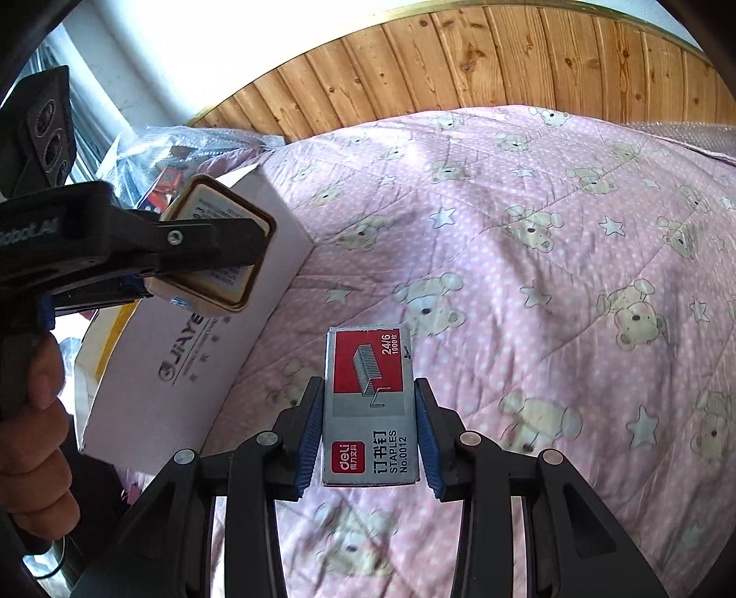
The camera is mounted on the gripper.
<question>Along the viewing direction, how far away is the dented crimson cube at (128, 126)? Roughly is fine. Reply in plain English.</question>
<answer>I'd need a view that shows the dented crimson cube, and this one doesn't.</answer>
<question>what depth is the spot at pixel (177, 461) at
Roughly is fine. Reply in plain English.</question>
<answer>It's roughly 61 mm from the lens.</answer>
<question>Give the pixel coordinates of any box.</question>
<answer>(184, 368)</answer>
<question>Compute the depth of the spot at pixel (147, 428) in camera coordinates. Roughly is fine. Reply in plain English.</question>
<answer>I'd estimate 170 mm.</answer>
